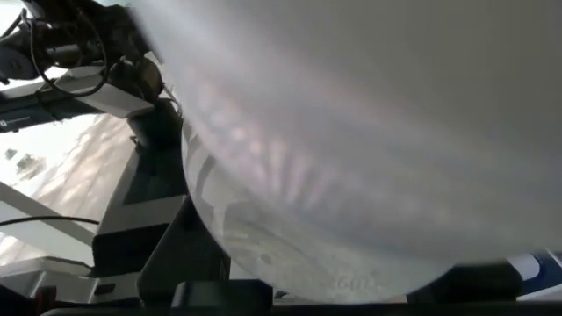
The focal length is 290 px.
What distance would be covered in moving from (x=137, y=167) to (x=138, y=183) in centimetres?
3.9

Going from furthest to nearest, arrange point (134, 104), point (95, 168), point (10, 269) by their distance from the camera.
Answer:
point (95, 168)
point (134, 104)
point (10, 269)

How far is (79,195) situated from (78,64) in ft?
5.48

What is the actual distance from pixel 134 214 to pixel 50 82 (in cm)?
24.4

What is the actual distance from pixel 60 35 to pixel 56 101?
0.357 ft

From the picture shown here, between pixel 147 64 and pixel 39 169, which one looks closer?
pixel 147 64

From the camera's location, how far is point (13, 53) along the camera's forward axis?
0.40m

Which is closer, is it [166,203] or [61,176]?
[166,203]

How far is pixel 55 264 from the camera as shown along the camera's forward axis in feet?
1.27

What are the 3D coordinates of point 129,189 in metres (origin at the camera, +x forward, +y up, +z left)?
(0.483, -0.055, 0.256)

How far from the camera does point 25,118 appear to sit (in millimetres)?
468

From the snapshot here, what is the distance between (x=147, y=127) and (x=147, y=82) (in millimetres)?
81

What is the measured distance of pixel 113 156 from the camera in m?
1.93

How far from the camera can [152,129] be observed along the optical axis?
0.51 meters

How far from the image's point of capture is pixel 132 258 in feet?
1.33

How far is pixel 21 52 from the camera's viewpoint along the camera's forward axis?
40.3cm

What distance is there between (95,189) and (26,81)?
1492 millimetres

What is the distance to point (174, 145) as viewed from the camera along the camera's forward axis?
0.52 meters

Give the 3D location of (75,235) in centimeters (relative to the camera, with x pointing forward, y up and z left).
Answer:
(121.2, -34.0, 87.6)

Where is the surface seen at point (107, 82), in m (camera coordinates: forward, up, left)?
(0.448, 0.118, 0.272)

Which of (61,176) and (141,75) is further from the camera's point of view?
(61,176)

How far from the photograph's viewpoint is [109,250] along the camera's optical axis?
16.29 inches

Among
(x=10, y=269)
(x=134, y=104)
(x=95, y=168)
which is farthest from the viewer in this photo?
(x=95, y=168)
